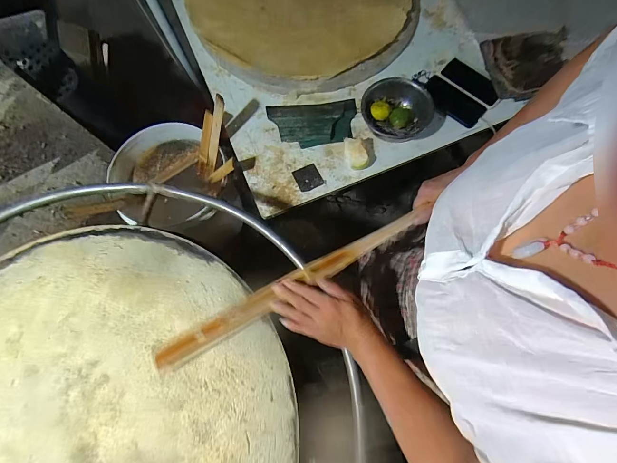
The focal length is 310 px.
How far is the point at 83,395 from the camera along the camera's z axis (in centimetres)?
46.3

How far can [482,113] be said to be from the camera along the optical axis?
0.791 meters

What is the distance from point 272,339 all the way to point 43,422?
34.6cm

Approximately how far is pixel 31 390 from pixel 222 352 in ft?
0.936

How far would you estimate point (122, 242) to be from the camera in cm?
53.6

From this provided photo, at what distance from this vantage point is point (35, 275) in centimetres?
52.0

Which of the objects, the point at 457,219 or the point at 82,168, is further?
the point at 82,168

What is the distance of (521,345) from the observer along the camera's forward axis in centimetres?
19.6

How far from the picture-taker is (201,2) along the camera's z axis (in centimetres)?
83.1

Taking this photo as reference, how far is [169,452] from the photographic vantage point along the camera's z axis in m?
0.441

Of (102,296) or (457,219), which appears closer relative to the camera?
(457,219)

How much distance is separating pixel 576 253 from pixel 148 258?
1.805ft

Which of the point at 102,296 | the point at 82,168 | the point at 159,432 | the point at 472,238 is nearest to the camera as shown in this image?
the point at 472,238

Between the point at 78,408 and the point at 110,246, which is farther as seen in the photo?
the point at 110,246

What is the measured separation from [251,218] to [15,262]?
1.316 ft

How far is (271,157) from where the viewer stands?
0.773 m

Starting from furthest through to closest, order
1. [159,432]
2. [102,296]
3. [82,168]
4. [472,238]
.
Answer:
[82,168]
[102,296]
[159,432]
[472,238]

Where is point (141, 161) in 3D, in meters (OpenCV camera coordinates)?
(-0.439, -0.184, 0.822)

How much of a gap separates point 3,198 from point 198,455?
722 millimetres

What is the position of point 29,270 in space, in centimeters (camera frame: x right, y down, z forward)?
(-46.7, 6.6, 52.3)

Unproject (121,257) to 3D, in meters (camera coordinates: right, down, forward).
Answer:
(-0.316, 0.045, 0.528)

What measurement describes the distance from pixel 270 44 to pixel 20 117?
613 millimetres

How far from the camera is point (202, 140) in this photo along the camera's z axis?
31.87 inches
